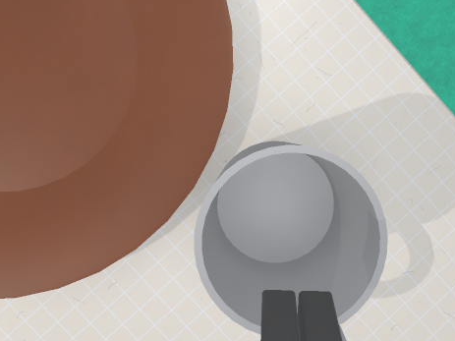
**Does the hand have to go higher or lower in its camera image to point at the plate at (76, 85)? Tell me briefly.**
Up, as the camera sees it.

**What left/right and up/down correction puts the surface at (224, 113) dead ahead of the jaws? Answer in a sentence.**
I'd say 3.3 centimetres to the left and 3.8 centimetres up.

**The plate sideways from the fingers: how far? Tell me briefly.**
12.0 centimetres to the left, approximately.

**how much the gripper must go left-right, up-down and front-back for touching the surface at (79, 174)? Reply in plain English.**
To get to the surface at (79, 174): 11.8 centimetres to the left, 0.2 centimetres up and 10.8 centimetres forward.

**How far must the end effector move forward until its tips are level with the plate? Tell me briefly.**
Still 12.4 centimetres.

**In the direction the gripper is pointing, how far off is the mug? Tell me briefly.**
Still 10.6 centimetres.

